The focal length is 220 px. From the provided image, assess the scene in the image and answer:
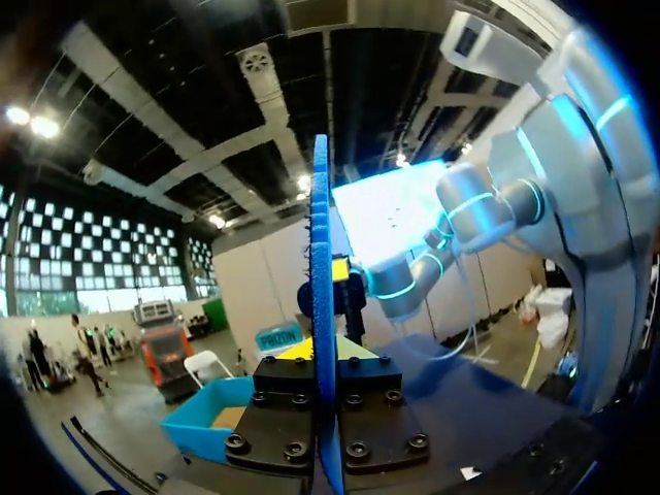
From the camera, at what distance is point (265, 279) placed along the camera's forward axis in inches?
99.40

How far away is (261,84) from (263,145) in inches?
68.29

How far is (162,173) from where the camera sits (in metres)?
4.18

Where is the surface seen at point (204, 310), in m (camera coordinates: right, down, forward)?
(-4.252, 2.012, 6.484)

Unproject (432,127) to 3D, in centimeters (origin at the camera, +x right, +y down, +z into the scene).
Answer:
(306.5, -367.2, 509.6)

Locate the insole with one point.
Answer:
[321,268]

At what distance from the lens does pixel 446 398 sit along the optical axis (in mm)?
431

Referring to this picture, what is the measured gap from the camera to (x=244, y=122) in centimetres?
384.1

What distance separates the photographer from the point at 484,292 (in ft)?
6.76

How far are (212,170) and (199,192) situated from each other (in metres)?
1.04

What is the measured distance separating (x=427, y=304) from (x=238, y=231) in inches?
281.01

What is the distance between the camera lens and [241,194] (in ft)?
20.39

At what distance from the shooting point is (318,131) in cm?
480.5

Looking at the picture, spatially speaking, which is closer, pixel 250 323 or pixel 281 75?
pixel 250 323

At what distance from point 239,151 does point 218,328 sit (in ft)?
18.22

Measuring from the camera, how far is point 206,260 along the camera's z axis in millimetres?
7326

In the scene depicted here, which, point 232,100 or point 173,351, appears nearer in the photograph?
point 173,351

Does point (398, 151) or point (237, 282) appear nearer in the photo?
point (237, 282)
